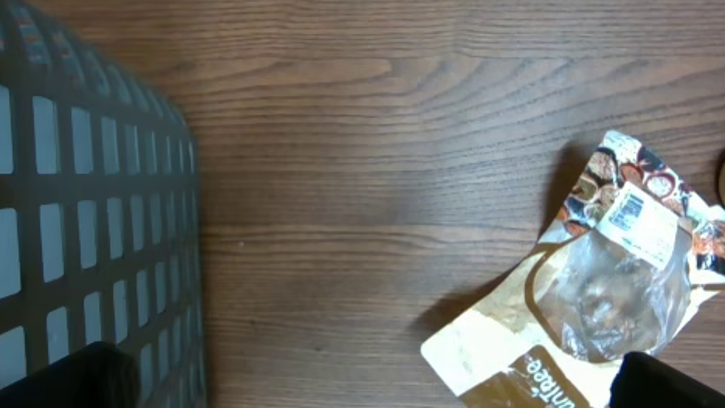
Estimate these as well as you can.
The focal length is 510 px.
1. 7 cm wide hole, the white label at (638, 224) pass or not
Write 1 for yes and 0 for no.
1
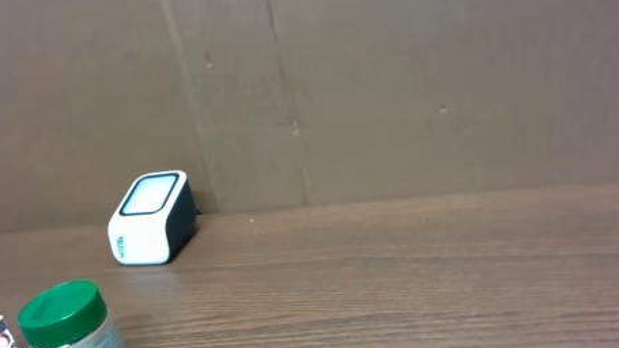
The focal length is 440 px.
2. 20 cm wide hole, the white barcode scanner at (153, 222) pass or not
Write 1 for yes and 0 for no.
1
